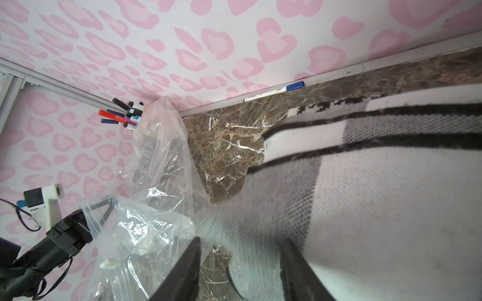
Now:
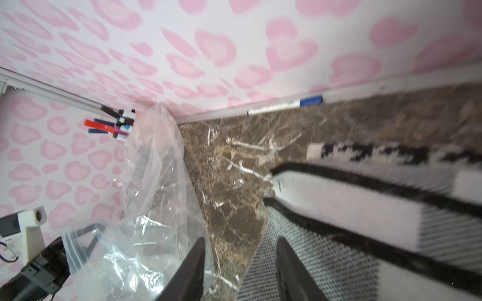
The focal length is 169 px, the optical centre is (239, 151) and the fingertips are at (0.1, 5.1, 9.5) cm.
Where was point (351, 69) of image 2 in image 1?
[323, 58]
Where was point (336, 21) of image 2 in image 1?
[307, 19]
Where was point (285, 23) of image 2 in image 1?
[271, 21]
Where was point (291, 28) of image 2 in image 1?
[276, 26]
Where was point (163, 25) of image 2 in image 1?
[176, 24]
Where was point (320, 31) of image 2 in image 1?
[297, 28]
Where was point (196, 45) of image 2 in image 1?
[202, 41]
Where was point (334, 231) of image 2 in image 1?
[297, 154]
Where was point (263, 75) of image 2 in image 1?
[256, 65]
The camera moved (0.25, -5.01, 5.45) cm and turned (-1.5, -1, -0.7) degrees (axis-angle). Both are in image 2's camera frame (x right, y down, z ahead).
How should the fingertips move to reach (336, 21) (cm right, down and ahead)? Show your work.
Same point in image 1: (307, 19)
Lens distortion: small
With the camera's turn undone = (307, 19) rotated by (1.5, 1, 0.7) degrees = (314, 12)
Disparity in x = 314 − 336 = -22 px
Pixels from centre = 314 − 239 = 75 px
Depth = (focal length × move right − pixels from centre × move ahead) / disparity = (169 × 0.25 − 75 × 5.45) / (-22) = (42.25 − 408.75) / (-22) = -366.5 / (-22) = 16.7 cm
Right of the camera ≈ 9.6 cm
Down from the camera ≈ -12.0 cm
Offset = (right, down, depth) − fingertips = (9.6, -12.0, 16.7) − (0.1, 5.1, 9.5) = (9.5, -17.1, 7.2) cm
Between the fingers? no
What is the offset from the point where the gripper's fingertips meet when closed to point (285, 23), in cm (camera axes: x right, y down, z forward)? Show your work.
Same point in image 1: (271, 21)
Lens distortion: small, but non-square pixels can throw off triangulation
Depth by eye ≈ 17.8 cm
Right of the camera ≈ 4.9 cm
Down from the camera ≈ -12.6 cm
Offset = (right, down, depth) − fingertips = (4.9, -12.6, 17.8) − (0.1, 5.1, 9.5) = (4.8, -17.7, 8.3) cm
Between the fingers? no
